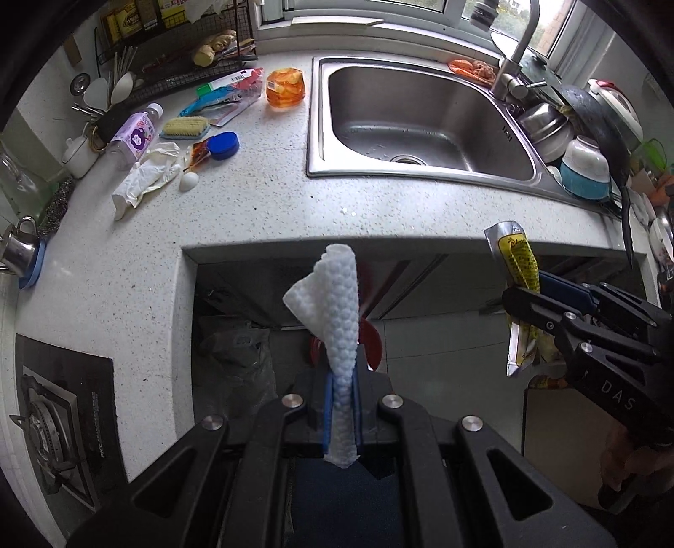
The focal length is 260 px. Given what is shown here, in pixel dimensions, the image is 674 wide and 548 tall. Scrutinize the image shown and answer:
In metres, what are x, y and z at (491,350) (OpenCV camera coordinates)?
(0.688, 0.310, 1.004)

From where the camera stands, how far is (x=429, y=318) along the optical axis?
3.374 ft

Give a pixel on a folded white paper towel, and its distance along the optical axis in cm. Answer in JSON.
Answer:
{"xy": [337, 312], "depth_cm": 10.3}

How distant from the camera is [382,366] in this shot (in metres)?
0.96

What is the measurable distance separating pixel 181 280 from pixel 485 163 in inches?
25.86

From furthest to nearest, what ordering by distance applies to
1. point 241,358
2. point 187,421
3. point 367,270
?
point 241,358
point 367,270
point 187,421

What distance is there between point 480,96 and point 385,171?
1.453 ft

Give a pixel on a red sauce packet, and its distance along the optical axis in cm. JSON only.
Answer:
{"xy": [198, 152], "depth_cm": 29.6}

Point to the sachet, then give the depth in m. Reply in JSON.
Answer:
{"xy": [520, 259], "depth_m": 0.128}

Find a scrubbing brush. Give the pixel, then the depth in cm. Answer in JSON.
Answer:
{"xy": [185, 127], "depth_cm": 29.2}

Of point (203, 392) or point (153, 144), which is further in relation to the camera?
point (203, 392)

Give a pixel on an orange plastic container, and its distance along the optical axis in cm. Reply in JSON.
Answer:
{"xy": [285, 89], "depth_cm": 29.9}

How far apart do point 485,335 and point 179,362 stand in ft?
3.80

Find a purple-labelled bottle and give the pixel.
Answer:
(137,131)

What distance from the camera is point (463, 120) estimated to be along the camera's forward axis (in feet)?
1.70

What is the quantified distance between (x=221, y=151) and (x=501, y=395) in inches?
51.61

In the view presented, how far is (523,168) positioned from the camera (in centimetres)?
38.0

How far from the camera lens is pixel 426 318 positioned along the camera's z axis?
1.03m

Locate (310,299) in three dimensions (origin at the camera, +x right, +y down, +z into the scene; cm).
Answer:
(-1.3, 0.7, 10.8)

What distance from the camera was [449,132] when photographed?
0.57m

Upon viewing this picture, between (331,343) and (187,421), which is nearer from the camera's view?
(331,343)

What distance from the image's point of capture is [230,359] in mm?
672

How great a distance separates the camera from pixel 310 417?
7.2 cm
